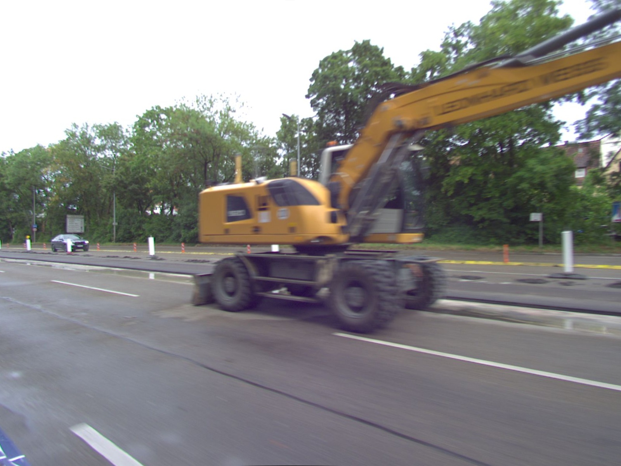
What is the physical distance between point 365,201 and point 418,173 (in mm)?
1714

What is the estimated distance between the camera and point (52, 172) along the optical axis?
177 feet

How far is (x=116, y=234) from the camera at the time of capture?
50.6 m

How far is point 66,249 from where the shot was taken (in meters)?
32.7

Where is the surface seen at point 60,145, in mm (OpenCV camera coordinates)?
(-34115, -11559, 51375)

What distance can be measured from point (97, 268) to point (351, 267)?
1729cm

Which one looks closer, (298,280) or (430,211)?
(298,280)

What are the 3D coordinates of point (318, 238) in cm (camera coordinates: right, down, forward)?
(13, 9, 638)

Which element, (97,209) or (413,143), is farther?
(97,209)

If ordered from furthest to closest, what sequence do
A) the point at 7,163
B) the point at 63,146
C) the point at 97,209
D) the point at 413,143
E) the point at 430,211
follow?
the point at 7,163 > the point at 97,209 > the point at 63,146 > the point at 430,211 > the point at 413,143

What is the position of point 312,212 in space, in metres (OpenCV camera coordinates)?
(0.03, -0.33, 6.32)

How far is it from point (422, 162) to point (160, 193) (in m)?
42.9

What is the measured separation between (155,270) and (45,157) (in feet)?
175

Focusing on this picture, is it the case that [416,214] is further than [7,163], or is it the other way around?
[7,163]

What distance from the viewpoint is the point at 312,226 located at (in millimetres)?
6294

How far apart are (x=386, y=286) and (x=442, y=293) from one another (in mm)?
2218

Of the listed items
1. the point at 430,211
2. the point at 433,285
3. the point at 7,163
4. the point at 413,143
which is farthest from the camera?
the point at 7,163

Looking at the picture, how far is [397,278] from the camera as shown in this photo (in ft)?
18.8

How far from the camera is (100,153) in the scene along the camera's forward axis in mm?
57657

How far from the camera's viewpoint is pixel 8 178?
57.3 m

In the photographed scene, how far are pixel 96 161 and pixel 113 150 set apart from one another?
4152 millimetres

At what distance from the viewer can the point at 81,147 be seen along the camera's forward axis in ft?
165

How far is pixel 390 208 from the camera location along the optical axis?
23.1 feet
